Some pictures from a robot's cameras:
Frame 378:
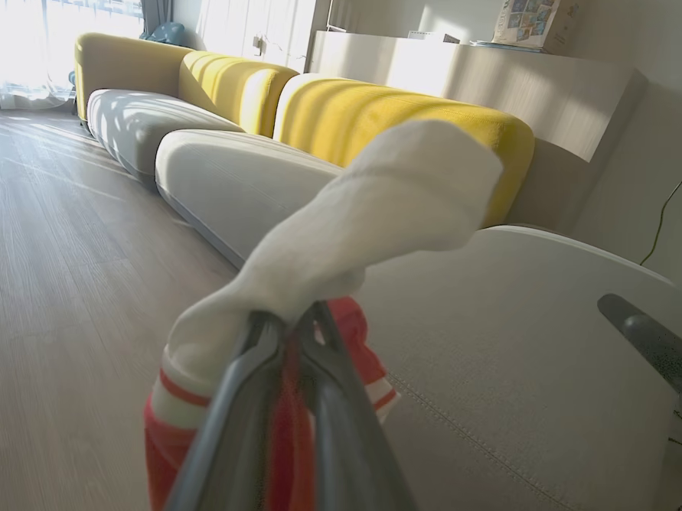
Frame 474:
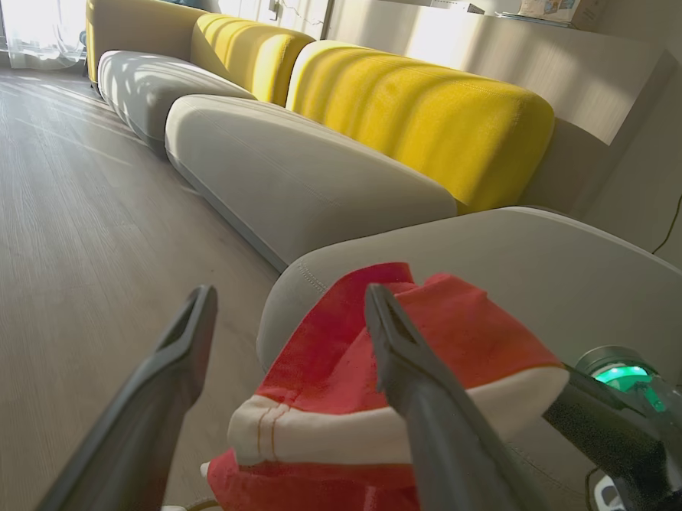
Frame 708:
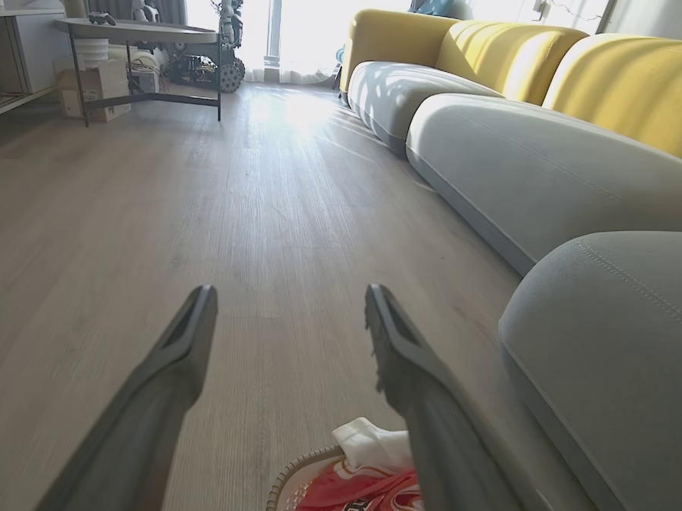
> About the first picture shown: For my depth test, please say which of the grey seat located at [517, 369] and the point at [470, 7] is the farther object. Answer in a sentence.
The point at [470, 7] is further.
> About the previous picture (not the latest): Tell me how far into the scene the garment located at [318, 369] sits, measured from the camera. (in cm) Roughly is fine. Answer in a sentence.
That's 19 cm.
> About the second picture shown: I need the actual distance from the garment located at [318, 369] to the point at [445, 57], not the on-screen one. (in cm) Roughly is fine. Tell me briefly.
Estimated: 166 cm.
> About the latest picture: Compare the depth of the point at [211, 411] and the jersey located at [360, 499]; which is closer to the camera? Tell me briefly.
Closer: the jersey located at [360, 499]
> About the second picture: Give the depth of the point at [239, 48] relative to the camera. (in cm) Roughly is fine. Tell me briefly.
Somewhere near 200 cm.
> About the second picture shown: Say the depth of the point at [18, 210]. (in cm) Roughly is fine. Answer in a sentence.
The depth is 107 cm.
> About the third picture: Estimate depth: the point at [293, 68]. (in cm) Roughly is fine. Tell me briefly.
343 cm.
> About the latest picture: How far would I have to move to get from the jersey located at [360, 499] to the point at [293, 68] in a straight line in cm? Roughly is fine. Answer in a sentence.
They're about 364 cm apart.
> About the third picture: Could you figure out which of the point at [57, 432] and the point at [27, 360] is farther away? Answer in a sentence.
It would be the point at [27, 360].
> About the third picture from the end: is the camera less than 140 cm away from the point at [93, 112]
no
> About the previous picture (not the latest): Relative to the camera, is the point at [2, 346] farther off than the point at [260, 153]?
no
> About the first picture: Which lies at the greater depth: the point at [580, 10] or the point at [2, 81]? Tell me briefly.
the point at [2, 81]
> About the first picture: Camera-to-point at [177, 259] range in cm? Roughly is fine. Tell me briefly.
Maybe 125 cm.
